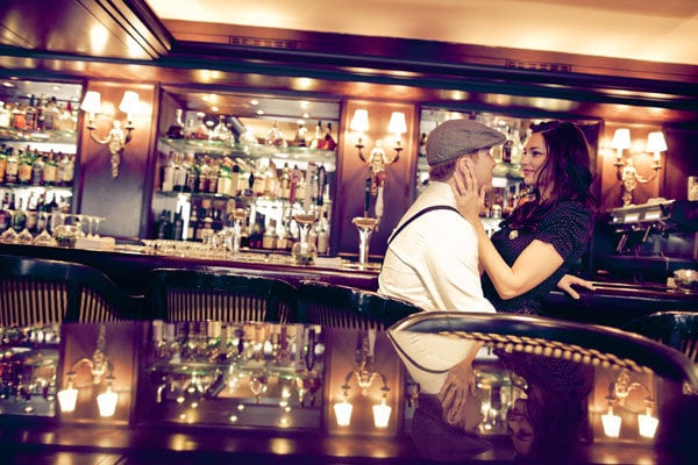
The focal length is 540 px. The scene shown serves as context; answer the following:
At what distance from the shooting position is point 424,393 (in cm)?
60

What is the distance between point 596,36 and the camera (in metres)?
4.72

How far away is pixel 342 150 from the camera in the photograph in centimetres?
481

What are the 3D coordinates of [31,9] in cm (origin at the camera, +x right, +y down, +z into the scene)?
(-220, -155, 373)

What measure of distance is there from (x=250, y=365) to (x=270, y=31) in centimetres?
468

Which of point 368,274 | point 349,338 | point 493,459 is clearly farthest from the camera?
point 368,274

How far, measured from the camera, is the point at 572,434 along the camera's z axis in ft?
1.63

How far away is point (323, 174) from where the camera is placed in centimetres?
520

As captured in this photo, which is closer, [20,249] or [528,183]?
[528,183]

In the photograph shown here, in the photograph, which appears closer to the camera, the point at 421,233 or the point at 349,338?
the point at 349,338

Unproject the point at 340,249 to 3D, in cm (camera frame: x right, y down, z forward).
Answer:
(-8, 15, 476)

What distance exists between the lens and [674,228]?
4262 millimetres

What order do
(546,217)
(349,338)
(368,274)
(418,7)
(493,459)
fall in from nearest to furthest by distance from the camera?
(493,459), (349,338), (546,217), (368,274), (418,7)

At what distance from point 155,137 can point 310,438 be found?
4788mm

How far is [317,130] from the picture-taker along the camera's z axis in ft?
16.7

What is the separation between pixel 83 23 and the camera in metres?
3.85

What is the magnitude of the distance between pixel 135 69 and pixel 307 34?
1536 mm

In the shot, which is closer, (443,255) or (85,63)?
(443,255)

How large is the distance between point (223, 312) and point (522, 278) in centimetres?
104

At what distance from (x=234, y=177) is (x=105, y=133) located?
121cm

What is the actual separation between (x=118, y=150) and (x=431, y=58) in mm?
2871

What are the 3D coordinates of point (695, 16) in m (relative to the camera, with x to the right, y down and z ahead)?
(2.73, -1.70, 4.23)

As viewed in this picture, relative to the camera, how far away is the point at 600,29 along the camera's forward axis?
457cm
